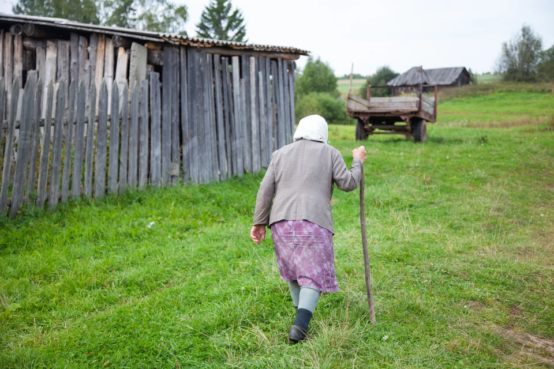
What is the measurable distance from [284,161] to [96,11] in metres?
29.8

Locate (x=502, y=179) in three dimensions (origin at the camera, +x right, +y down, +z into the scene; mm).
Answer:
(4564, -111, 8734)

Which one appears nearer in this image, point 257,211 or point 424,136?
point 257,211

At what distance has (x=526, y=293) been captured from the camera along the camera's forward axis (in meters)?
4.08

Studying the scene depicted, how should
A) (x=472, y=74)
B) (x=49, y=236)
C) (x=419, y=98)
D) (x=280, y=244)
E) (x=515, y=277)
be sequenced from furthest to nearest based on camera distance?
(x=472, y=74) → (x=419, y=98) → (x=49, y=236) → (x=515, y=277) → (x=280, y=244)

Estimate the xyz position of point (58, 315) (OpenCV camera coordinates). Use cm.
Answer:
(-187, 112, 370)

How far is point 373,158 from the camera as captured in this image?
11.0 meters

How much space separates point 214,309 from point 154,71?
5.26 meters

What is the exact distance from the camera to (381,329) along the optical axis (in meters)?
3.38

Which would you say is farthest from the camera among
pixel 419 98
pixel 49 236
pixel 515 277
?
pixel 419 98

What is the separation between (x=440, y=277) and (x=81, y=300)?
3.49m

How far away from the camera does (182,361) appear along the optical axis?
3.04 m

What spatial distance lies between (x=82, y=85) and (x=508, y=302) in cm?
586

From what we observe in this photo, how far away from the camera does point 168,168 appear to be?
23.8 ft

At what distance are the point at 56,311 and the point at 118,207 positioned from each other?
2665 millimetres

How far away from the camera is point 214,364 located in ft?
9.69

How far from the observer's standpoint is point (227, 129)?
26.9ft

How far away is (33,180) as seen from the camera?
229 inches

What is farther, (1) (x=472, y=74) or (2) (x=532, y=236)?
(1) (x=472, y=74)

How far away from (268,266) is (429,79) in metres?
37.7

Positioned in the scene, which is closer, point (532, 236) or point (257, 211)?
point (257, 211)

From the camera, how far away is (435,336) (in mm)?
3312

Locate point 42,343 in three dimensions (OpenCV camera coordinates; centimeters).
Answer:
(-176, 120, 324)
